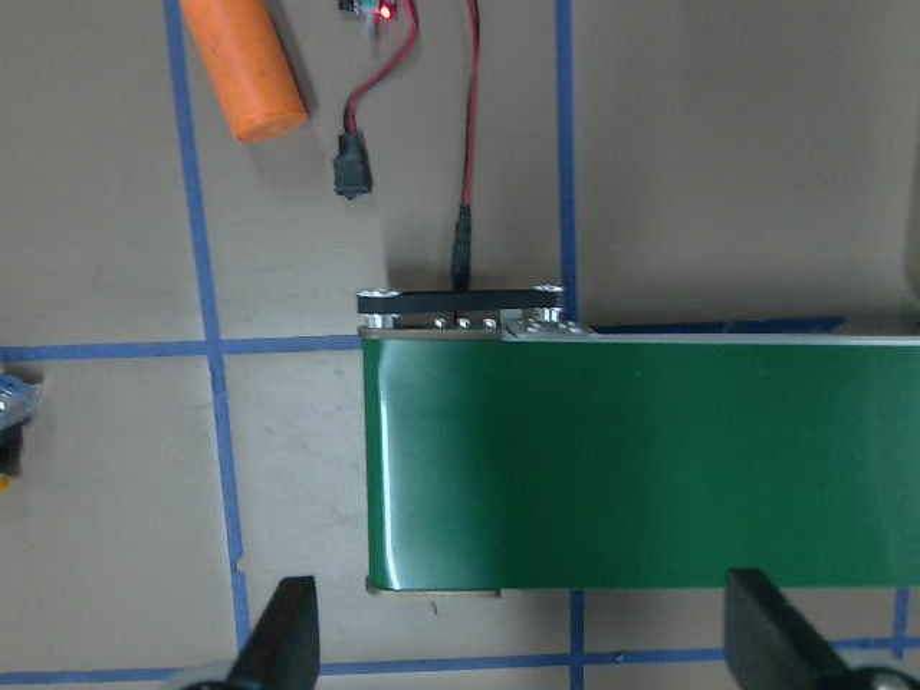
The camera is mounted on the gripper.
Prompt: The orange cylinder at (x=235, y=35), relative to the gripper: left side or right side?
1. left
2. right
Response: 1. left

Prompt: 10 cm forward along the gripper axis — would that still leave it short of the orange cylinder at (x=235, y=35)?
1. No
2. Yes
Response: 2. Yes

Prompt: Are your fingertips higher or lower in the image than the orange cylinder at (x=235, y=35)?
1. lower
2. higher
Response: 1. lower

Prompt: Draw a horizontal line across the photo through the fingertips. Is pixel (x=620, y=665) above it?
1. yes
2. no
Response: 2. no

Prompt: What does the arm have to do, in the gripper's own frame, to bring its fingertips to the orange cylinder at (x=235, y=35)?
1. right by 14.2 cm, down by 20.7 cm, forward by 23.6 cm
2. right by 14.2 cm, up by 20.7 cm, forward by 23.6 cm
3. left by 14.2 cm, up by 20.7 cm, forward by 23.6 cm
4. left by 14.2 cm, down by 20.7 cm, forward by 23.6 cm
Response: 3. left by 14.2 cm, up by 20.7 cm, forward by 23.6 cm

